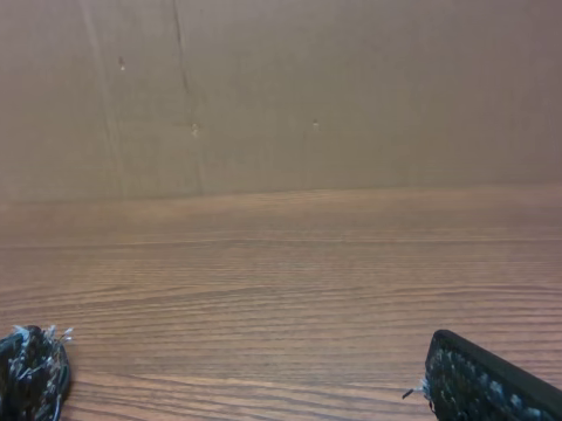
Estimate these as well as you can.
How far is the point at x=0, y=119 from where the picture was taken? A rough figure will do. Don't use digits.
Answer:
Sixty-one centimetres.
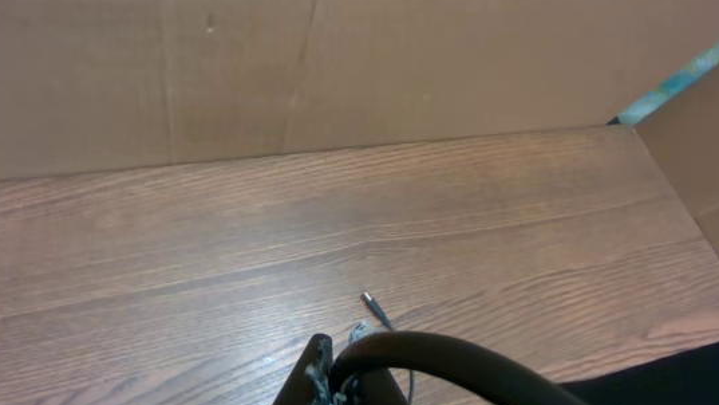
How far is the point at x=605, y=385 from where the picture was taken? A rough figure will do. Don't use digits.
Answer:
Thirteen centimetres.
